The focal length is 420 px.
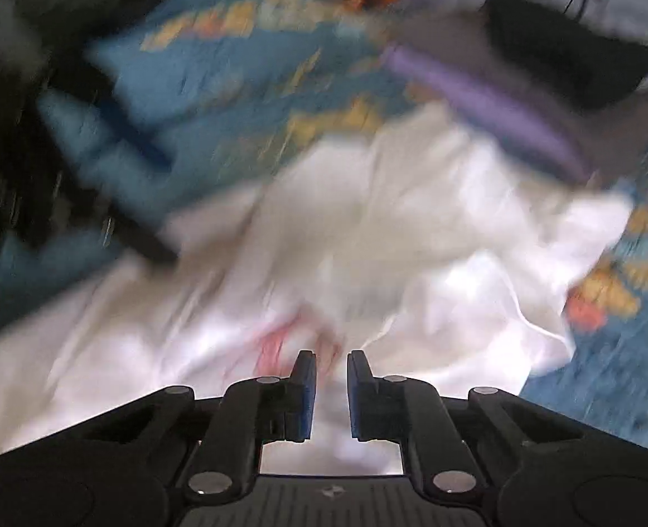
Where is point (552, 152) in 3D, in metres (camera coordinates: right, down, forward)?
(0.198, -0.097, 0.312)

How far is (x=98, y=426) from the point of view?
0.072 metres

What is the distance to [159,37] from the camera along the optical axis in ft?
1.564

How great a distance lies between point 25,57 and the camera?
0.134 metres

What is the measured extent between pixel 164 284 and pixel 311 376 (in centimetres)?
12.0

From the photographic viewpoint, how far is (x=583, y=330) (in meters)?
0.224

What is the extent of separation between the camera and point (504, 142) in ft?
1.142

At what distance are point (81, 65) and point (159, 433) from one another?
0.653 feet

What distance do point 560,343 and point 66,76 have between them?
0.292 meters

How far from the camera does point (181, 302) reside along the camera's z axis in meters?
0.192

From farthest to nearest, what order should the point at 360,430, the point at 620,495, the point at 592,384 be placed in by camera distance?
the point at 592,384 → the point at 360,430 → the point at 620,495

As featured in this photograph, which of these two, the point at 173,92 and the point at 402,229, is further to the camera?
the point at 173,92

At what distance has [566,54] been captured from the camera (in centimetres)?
25.1

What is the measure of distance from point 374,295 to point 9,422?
210mm

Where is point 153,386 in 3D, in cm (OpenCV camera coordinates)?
(-8.3, 5.9, 18.4)

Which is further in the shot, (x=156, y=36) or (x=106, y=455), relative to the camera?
(x=156, y=36)

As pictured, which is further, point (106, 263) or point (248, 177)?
point (248, 177)

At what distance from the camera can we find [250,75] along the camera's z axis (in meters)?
0.474

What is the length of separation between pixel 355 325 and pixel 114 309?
11.8 centimetres

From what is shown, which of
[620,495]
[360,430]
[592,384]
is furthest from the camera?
[592,384]

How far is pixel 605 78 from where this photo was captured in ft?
0.781

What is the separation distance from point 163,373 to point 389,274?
123 mm

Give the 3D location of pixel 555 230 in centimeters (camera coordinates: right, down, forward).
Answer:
(14.1, -2.0, 22.4)
